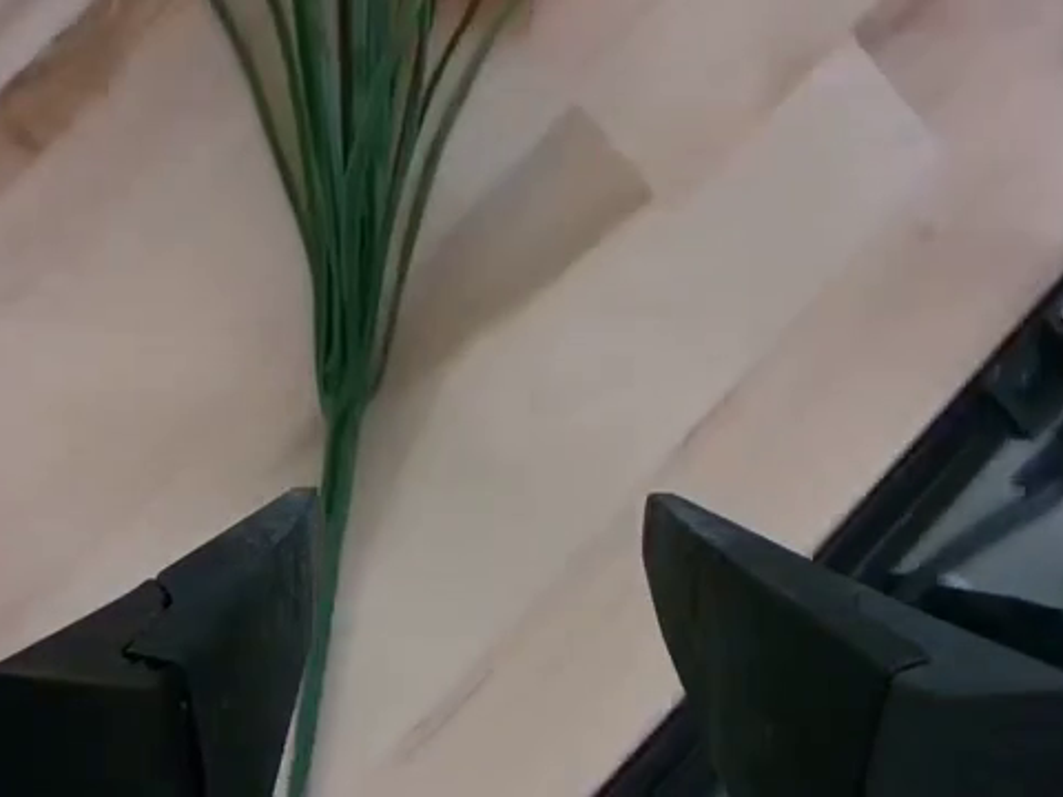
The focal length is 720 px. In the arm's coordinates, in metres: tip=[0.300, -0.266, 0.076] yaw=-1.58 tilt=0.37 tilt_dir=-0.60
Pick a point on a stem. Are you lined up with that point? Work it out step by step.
Stem: at (342, 435)
Spot straight below the gripper: (407, 469)
Error right in the image ≈ -0.016 m
Error up in the image ≈ 0.009 m
Image right, in the arm's axes = (cos(yaw), sin(yaw)) = (cos(-1.58), sin(-1.58)) = (-0.009, -1.000)
Image up, in the arm's axes = (-sin(yaw), cos(yaw)) = (1.000, -0.009)
Move = error right × image right + error up × image up = -0.016 × (-0.009, -1.000) + 0.009 × (1.000, -0.009) = (0.009, 0.016) m
New position = tip + move = (0.300, -0.266) + (0.009, 0.016) = (0.309, -0.250) m
Distance to move = √(0.009² + 0.016²) = 0.018 m
Lined up (within 0.02 m)? 0.018 < 0.02, so yes
